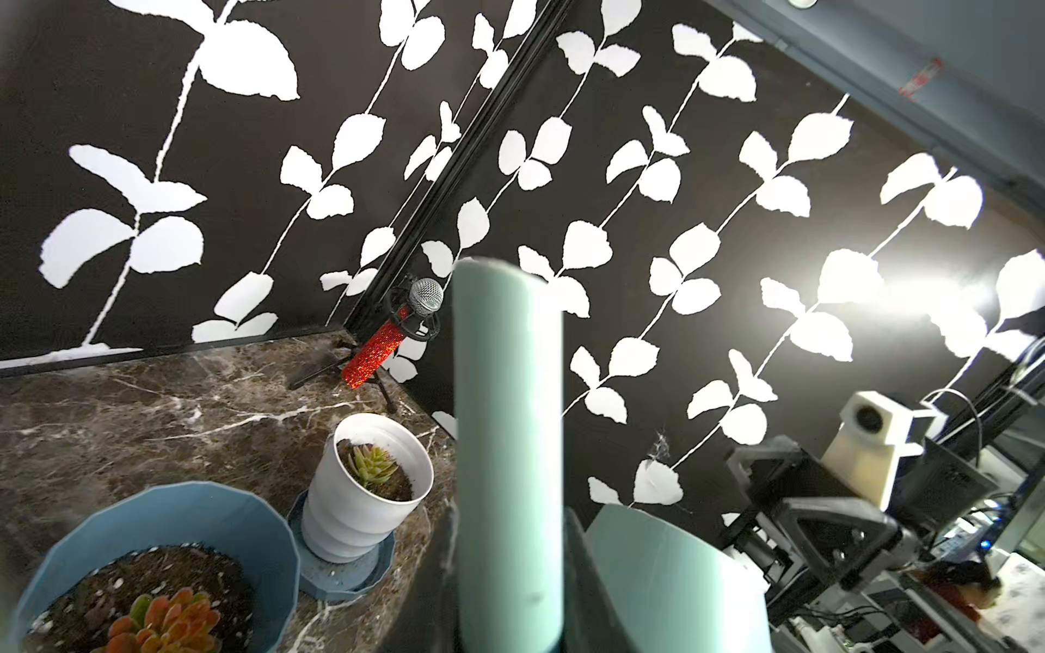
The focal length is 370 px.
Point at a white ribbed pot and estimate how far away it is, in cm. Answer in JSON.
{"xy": [346, 518], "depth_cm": 38.3}
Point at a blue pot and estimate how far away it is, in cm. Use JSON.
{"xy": [215, 515], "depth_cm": 28.5}
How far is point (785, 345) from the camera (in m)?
0.694
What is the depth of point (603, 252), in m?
0.761
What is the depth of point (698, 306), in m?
0.725
